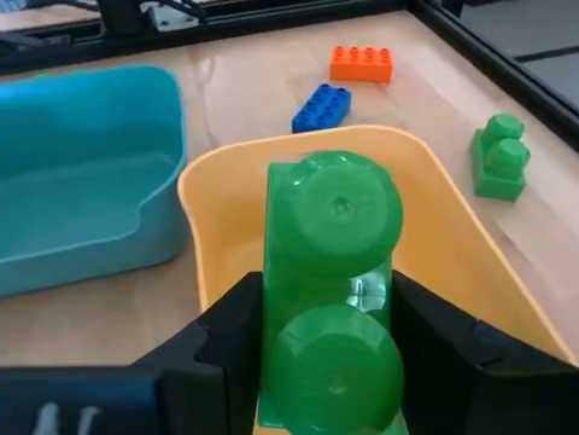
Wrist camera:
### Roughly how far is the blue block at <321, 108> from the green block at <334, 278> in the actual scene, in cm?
28.9 cm

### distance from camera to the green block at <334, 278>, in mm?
Its depth is about 79 mm.

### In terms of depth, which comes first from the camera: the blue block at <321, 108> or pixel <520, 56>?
The blue block at <321, 108>, I think.

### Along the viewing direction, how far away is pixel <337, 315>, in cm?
Maybe 6.9 cm.

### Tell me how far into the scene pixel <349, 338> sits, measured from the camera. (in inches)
It's 2.6 in away.

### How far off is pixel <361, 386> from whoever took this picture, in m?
It's about 0.066 m away.

